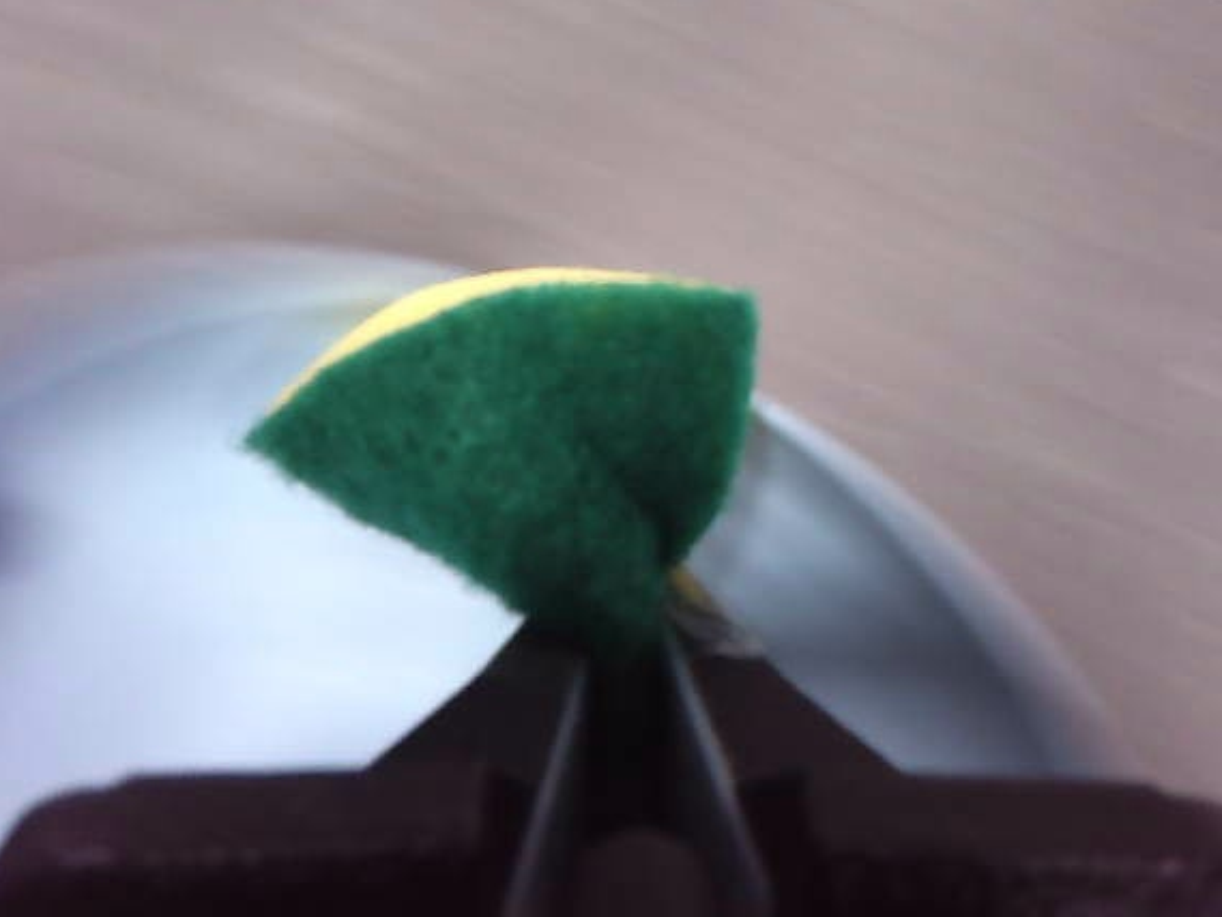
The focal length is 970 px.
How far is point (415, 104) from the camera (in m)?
0.410
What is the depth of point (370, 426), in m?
0.105
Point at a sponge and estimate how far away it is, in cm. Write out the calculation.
Location: (537, 424)
Opposite edges: (442, 557), (581, 269)
Apparent size = sqrt((581 - 442)^2 + (557 - 269)^2) = 320 px
True size: about 3.5 cm
Depth = focal length * true size / apparent size = 970 * 3.5 / 320 = 10.6 cm
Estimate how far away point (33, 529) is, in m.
0.282
